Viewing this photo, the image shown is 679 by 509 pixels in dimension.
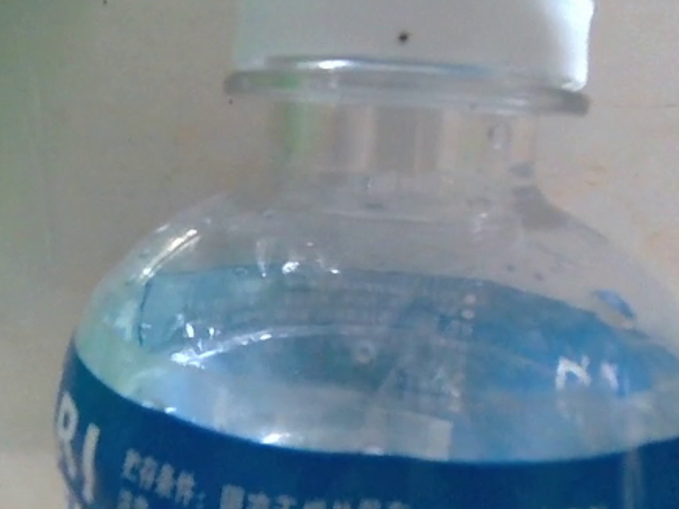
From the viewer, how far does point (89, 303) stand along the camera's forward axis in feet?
0.324

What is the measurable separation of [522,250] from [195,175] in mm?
51

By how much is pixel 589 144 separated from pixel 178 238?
64mm

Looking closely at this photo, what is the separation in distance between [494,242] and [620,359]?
0.026 meters

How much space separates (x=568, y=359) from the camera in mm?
88

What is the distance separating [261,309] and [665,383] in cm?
6.4

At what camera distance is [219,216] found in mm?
96

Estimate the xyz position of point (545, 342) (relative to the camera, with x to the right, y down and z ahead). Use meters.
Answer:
(0.030, 0.013, 0.088)

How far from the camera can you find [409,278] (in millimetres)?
92

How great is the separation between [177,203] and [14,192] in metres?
0.026

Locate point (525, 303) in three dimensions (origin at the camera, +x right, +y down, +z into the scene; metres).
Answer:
(0.028, 0.007, 0.092)

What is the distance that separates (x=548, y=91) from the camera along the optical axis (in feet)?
0.296

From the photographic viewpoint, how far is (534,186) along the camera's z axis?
93 mm

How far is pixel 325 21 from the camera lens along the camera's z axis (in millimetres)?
90

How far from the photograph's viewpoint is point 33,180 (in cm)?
9.6

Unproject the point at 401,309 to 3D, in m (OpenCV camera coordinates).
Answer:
(0.009, 0.008, 0.089)

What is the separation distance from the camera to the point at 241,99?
9.3 cm
